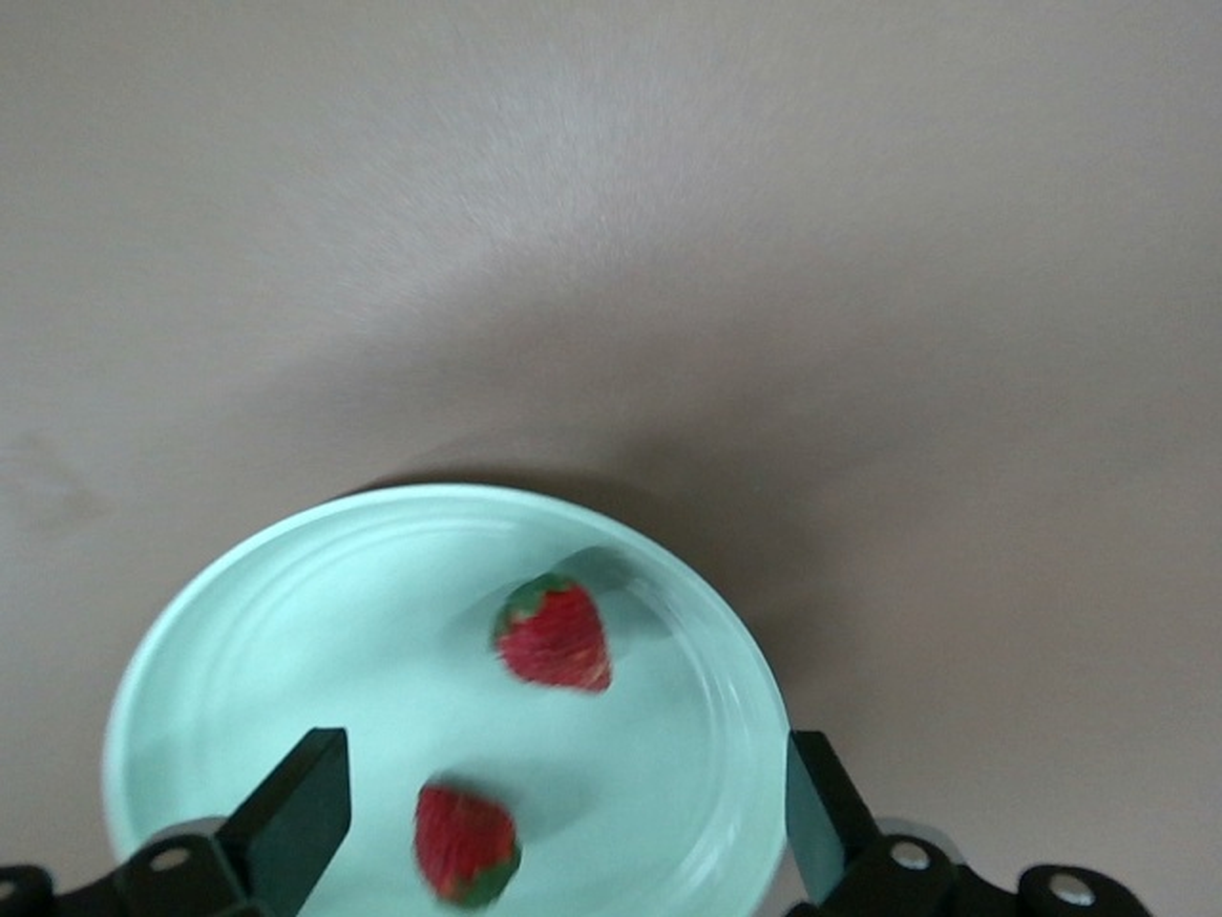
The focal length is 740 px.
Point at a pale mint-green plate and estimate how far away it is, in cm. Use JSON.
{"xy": [346, 619], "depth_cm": 22.1}
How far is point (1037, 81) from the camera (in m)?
0.201
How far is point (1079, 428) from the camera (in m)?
0.226
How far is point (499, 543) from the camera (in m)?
0.216
